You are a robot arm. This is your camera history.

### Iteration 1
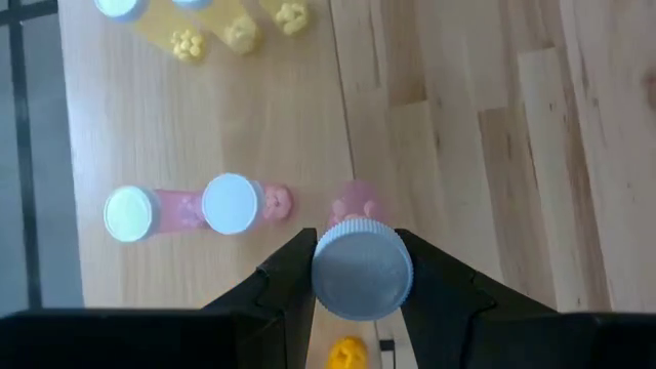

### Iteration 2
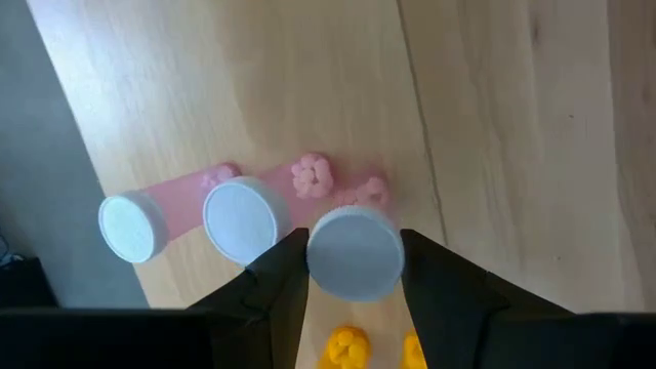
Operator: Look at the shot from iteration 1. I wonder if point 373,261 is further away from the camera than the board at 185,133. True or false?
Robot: false
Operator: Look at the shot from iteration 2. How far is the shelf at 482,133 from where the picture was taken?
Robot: Roughly 259 millimetres.
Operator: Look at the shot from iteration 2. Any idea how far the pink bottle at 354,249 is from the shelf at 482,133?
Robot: The distance is about 212 millimetres.
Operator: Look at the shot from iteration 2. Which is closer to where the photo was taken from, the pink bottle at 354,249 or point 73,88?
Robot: The pink bottle at 354,249, it seems.
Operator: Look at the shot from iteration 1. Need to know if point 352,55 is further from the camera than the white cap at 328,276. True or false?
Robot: true
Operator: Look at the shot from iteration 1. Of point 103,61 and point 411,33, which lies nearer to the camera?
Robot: Point 103,61, I think.
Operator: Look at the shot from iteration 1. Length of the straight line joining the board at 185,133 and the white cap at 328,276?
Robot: About 172 millimetres.
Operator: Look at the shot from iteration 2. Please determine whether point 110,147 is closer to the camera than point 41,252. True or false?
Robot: true
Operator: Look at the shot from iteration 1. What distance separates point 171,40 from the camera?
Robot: I'd say 200 millimetres.
